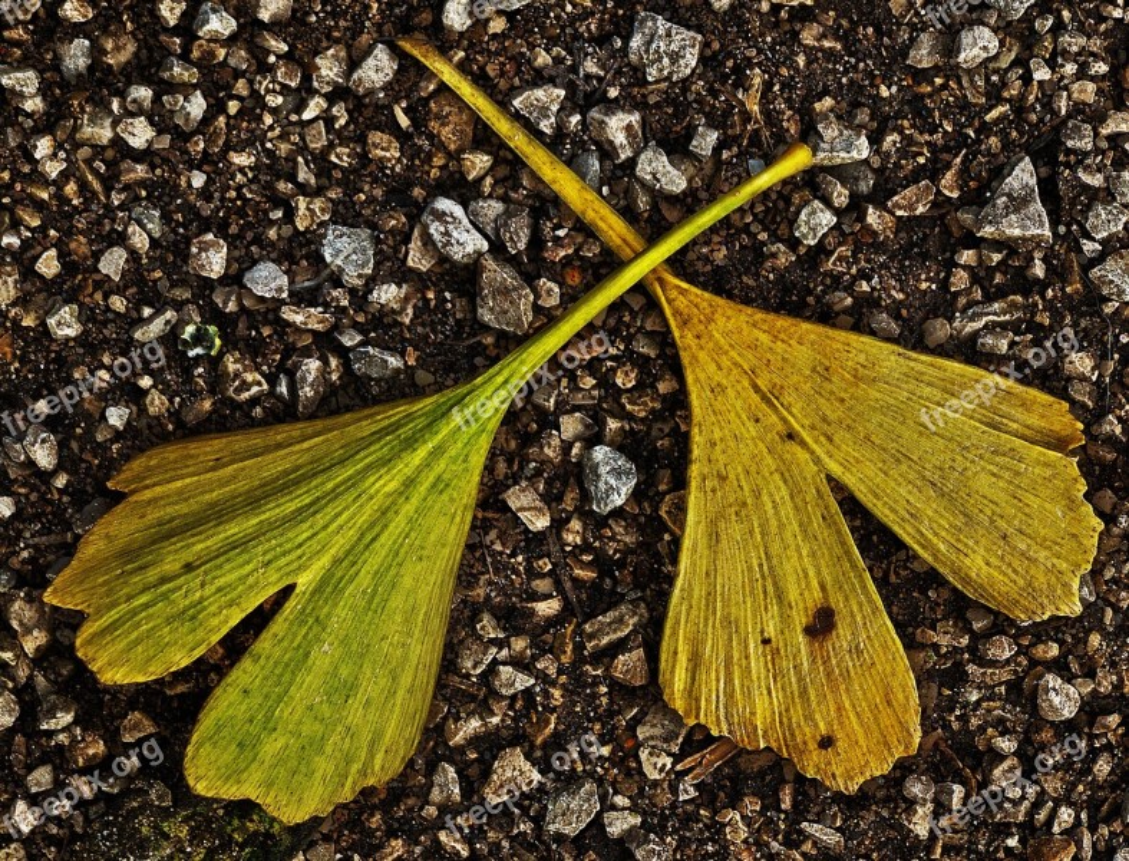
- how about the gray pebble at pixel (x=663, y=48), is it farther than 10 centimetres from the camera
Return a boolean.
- True
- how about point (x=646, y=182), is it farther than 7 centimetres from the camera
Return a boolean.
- True
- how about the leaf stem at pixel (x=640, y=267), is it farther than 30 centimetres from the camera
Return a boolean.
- False
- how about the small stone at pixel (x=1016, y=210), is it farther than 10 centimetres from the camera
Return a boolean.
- True
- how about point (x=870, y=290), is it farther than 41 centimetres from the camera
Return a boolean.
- False
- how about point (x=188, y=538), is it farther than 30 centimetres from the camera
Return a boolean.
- False
